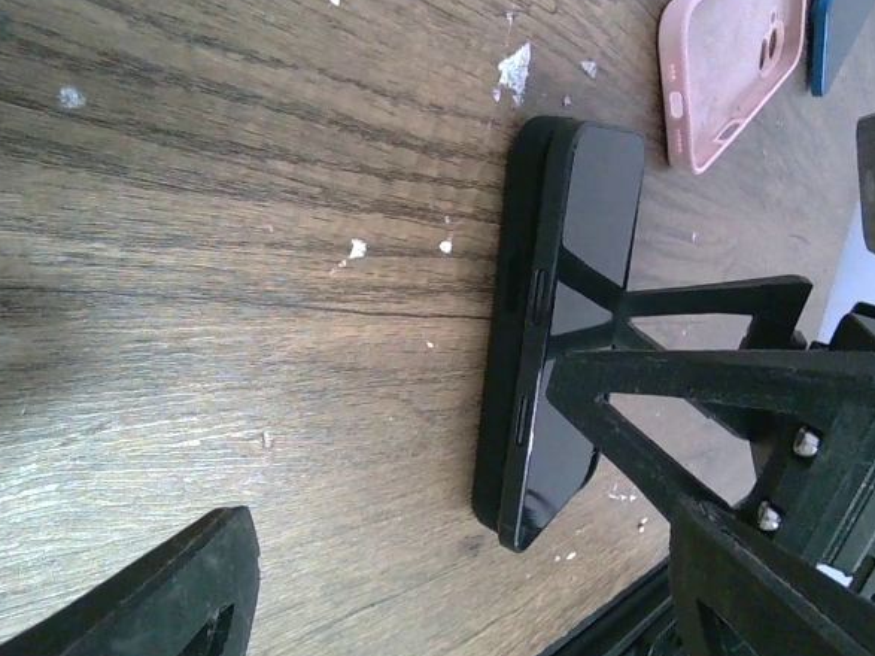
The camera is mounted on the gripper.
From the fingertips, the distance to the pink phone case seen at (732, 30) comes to 29 cm.
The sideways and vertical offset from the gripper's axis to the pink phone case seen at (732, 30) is 13 cm to the right and 8 cm up.
